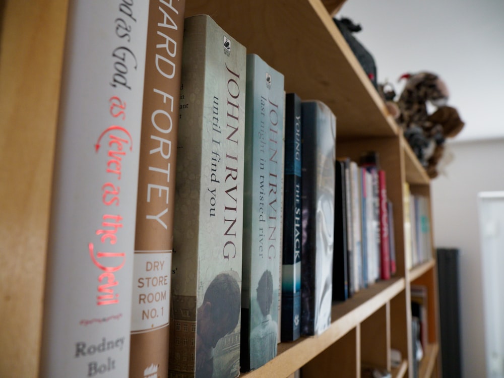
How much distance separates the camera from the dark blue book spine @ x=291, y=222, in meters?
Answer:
Approximately 0.326 meters.
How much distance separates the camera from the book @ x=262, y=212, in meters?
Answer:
Approximately 0.289 meters.
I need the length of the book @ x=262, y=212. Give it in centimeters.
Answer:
around 19.6 centimeters
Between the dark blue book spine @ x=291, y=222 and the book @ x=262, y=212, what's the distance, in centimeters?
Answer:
About 4.3 centimeters apart.
